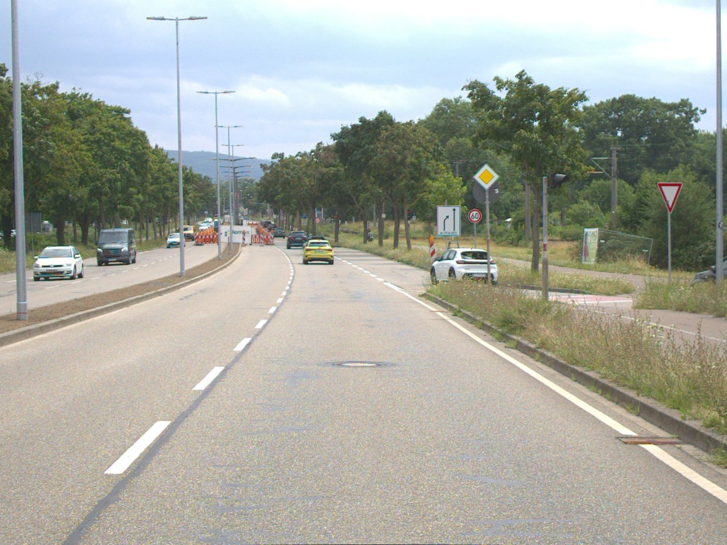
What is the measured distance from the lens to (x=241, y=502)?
9.17 m

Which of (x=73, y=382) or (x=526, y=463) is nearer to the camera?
(x=526, y=463)

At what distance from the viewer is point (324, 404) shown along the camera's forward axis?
14.8 metres

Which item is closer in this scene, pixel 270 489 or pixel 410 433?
pixel 270 489

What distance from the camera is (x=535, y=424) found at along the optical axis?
13.4 metres

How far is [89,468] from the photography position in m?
10.5

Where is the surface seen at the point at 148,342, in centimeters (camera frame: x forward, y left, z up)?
(2391, 330, -106)

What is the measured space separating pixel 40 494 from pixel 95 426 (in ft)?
11.5

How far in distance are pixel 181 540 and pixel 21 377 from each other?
9799 millimetres

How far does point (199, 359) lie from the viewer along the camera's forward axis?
1990cm

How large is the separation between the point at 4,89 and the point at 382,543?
74884 millimetres

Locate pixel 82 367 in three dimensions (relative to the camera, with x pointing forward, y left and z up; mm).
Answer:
(18807, 3395, -1137)

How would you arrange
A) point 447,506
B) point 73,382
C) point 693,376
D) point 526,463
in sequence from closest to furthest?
1. point 447,506
2. point 526,463
3. point 693,376
4. point 73,382

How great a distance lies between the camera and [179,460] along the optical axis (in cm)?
1100

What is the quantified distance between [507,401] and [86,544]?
25.6 feet

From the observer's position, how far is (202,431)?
12.6 meters

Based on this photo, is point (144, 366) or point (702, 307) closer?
point (144, 366)

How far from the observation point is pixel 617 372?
1672 cm

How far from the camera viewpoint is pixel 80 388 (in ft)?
53.6

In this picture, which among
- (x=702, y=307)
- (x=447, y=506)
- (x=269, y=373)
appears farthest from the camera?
(x=702, y=307)

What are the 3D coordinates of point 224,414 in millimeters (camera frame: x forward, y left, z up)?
(13837, 1238, -1254)

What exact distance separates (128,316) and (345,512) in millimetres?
22635

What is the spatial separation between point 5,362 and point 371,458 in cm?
937
